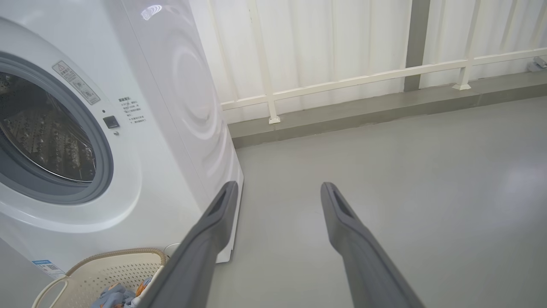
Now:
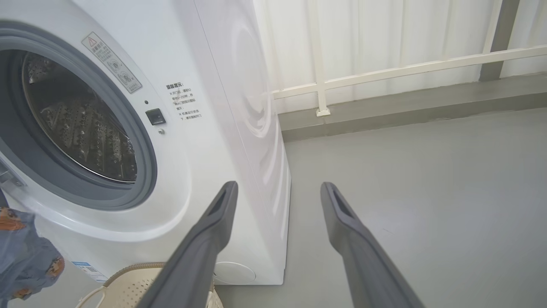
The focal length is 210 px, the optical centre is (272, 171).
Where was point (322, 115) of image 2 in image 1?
[273, 122]
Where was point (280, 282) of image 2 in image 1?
[226, 260]
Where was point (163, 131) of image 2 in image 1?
[117, 133]
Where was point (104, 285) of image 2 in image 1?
[66, 274]
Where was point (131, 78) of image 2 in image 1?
[92, 93]
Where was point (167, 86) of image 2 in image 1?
[119, 99]
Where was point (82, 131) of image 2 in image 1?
[41, 140]
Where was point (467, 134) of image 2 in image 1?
[389, 135]
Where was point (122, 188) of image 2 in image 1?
[80, 186]
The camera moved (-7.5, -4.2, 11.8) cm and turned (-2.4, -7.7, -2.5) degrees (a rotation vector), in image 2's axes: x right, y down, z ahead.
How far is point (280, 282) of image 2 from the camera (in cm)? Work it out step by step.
Same point in image 1: (226, 260)
Lens distortion: small
Corrected for the turn = (226, 260) rotated by (2.4, 7.7, 2.5) degrees = (252, 247)
Disparity in y = 247 - 282 = -35 px
Pixels from centre = 247 - 171 = 76 px
Depth = (focal length * move down - pixels from centre * move ahead) / disparity = (210 * (-4.2) - 76 * 11.8) / (-35) = (-882 - 896.8) / (-35) = -1778.8 / (-35) = 50.8 cm
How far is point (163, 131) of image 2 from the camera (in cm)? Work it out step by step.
Same point in image 1: (117, 133)
Lens distortion: small
Corrected for the turn = (117, 133) rotated by (2.4, 7.7, 2.5) degrees = (158, 122)
Disparity in y = 122 - 131 = -9 px, too small to triangulate
Estimated depth ≈ 31.0 cm
